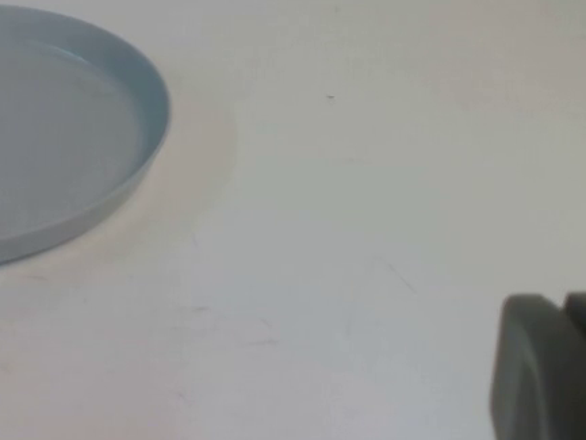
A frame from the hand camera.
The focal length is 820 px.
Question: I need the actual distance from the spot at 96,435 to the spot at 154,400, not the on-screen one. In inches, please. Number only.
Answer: 0.9

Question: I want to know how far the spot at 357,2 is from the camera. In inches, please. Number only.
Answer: 20.5

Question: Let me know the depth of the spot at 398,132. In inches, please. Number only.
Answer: 16.3

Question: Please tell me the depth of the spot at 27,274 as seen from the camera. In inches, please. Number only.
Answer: 12.1

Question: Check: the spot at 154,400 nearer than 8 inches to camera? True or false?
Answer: false

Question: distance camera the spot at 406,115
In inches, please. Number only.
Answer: 16.7

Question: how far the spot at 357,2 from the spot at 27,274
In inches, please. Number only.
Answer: 11.9

